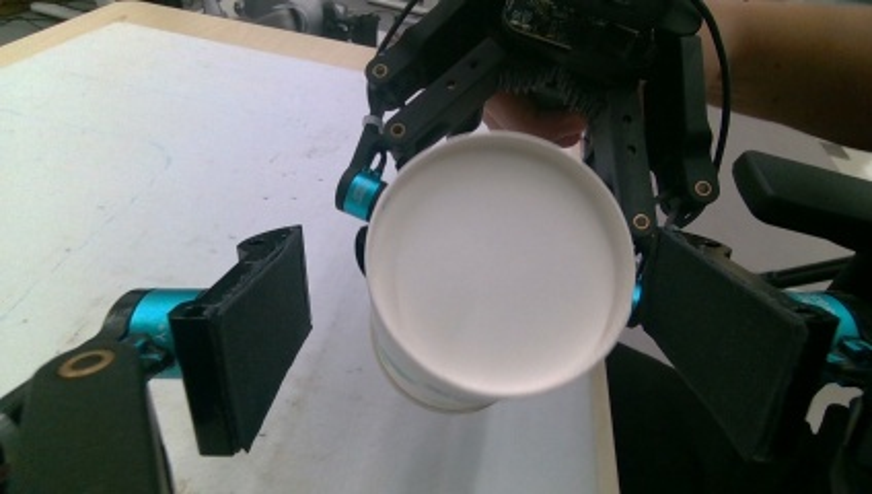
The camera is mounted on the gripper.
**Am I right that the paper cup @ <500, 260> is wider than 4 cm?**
Yes.

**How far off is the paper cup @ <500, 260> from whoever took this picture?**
About 91 mm.

